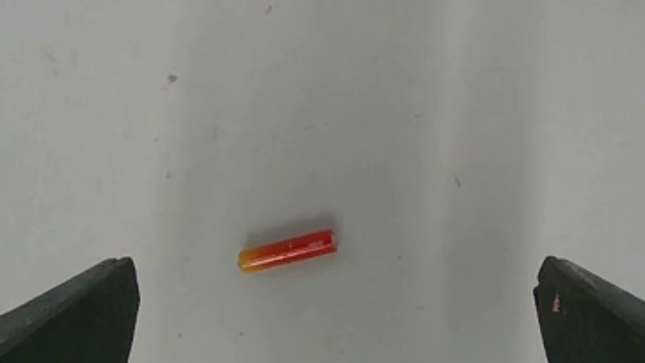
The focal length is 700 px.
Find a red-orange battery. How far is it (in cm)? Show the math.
Location: (315, 244)
Opposite edges: (238, 263), (335, 240)
Apparent size = √((335 − 238)² + (263 − 240)²) = 100 px
True size ≈ 4.5 cm
Distance from the camera = focal length × true size ÷ apparent size = 700 × 4.5 ÷ 100 = 31.5 cm
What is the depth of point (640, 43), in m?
0.283
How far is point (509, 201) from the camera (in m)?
0.287
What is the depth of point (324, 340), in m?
0.298
